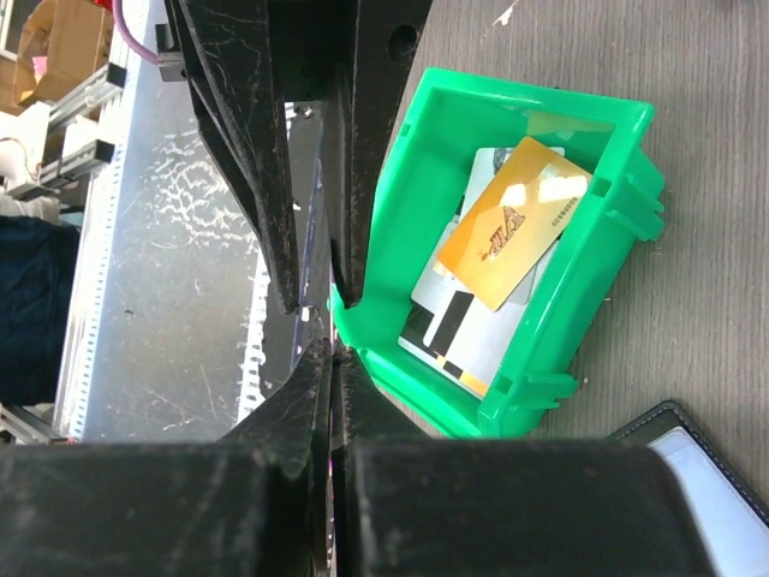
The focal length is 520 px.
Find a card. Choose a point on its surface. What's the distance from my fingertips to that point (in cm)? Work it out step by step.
Where the fingertips would meet: pixel (332, 358), depth ≈ 14.9 cm
Card: pixel (513, 222), depth ≈ 28.2 cm
Forward = object depth − fingertip depth = 28.2 − 14.9 = 13.3 cm
Right of the fingertips ≈ 9.6 cm
Down from the fingertips ≈ -5.7 cm
Distance = √(forward² + right² + down²) = √(13.3² + 9.6² + (-5.7)²) = 17.4 cm
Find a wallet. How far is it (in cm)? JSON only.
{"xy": [755, 549], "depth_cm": 20.9}
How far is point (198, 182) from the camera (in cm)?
56.6
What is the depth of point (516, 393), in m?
0.219
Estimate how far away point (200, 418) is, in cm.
50.4
